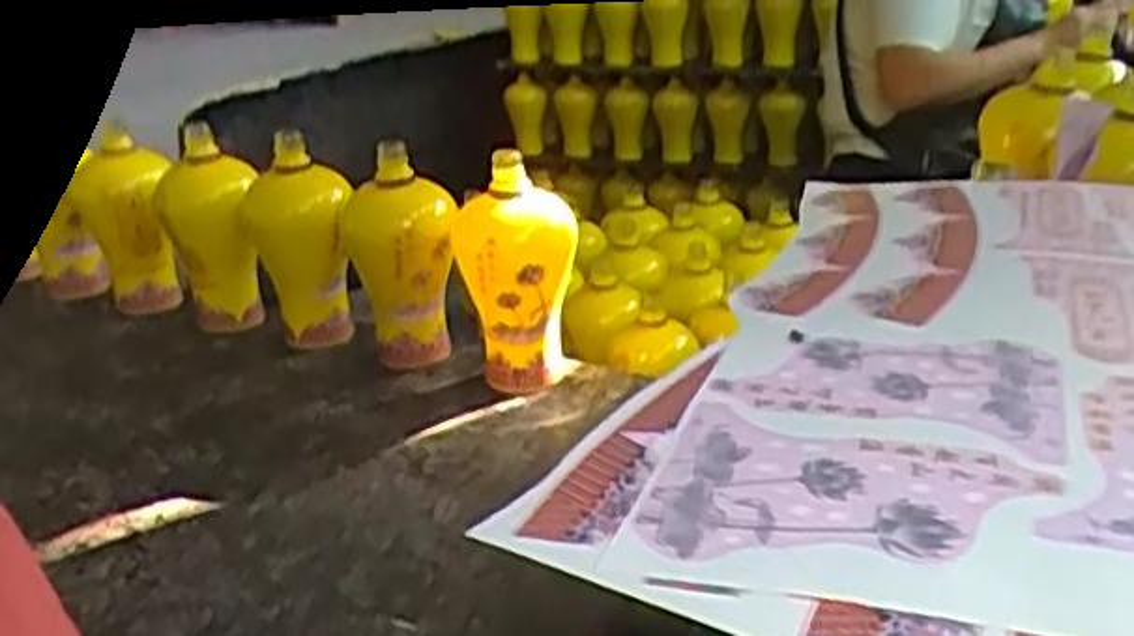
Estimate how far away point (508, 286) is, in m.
0.92
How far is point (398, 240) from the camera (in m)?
0.96
